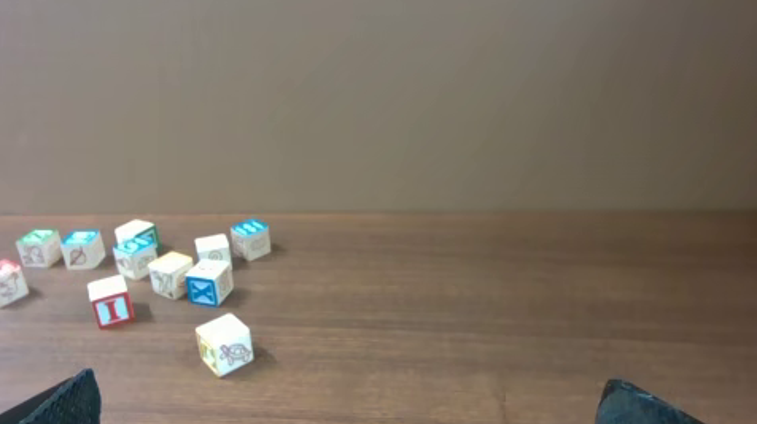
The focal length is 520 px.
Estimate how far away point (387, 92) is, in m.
0.585
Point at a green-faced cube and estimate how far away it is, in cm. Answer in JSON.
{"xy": [40, 253], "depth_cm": 53.3}
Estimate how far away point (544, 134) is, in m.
0.596
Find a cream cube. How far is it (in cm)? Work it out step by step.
Position in the image: (170, 269)
Edge pixels: (162, 294), (174, 253)
Size in pixels = √((174 - 162)² + (294 - 253)²) = 43 px
Actual size ≈ 3.9 cm
Distance = focal length × actual size / size in pixels = 520 × 3.9 / 43 = 47.2 cm
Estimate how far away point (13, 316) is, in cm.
45.8
